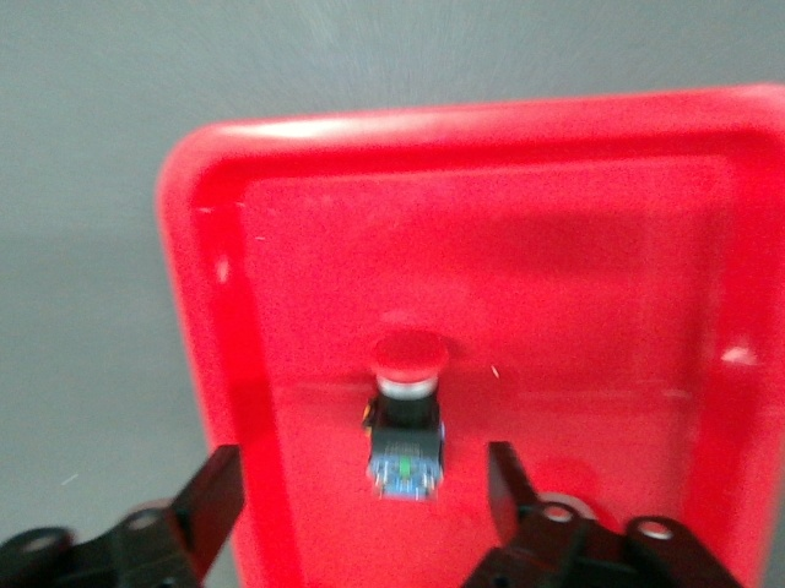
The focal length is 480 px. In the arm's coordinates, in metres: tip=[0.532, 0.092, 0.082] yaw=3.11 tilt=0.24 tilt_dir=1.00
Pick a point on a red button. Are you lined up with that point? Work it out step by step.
Red button: at (410, 355)
Where the gripper would land: (389, 398)
Offset right in the picture: about 0.008 m
Offset up in the picture: about 0.014 m
Picture right, in the arm's axes = (cos(yaw), sin(yaw)) = (cos(3.11), sin(3.11)) = (-1.000, 0.032)
Picture up, in the arm's axes = (-sin(yaw), cos(yaw)) = (-0.032, -1.000)
Move = offset right * picture right + offset up * picture up = 0.008 * (-1.000, 0.032) + 0.014 * (-0.032, -1.000) = (-0.008, -0.014) m
Goal = tip + move = (0.532, 0.092) + (-0.008, -0.014) = (0.524, 0.078) m
Distance to move = sqrt((-0.008)^2 + (-0.014)^2) = 0.016 m
Lined up (within 0.02 m)? 0.016 < 0.02, so yes
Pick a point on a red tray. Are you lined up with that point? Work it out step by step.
Red tray: at (586, 245)
Where the gripper would land: (389, 398)
Offset right in the picture: about 0.087 m
Offset up in the picture: about 0.068 m
Picture right, in the arm's axes = (cos(yaw), sin(yaw)) = (cos(3.11), sin(3.11)) = (-1.000, 0.032)
Picture up, in the arm's axes = (-sin(yaw), cos(yaw)) = (-0.032, -1.000)
Move = offset right * picture right + offset up * picture up = 0.087 * (-1.000, 0.032) + 0.068 * (-0.032, -1.000) = (-0.089, -0.065) m
Goal = tip + move = (0.532, 0.092) + (-0.089, -0.065) = (0.443, 0.027) m
Distance to move = sqrt((-0.089)^2 + (-0.065)^2) = 0.110 m
Lined up (within 0.02 m)? 0.110 >= 0.02, so no
